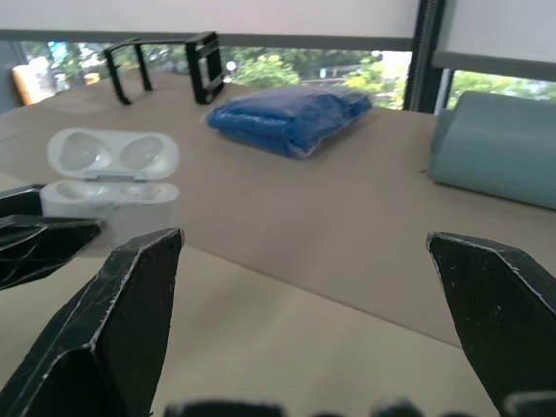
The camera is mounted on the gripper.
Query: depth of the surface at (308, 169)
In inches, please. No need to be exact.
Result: around 16 in
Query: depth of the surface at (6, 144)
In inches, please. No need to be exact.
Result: around 19 in
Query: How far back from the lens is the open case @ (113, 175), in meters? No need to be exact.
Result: around 0.16 m
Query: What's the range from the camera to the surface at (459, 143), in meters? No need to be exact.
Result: around 0.36 m
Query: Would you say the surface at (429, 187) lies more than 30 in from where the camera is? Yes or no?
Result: no
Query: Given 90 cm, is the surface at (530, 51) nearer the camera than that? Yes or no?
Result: yes
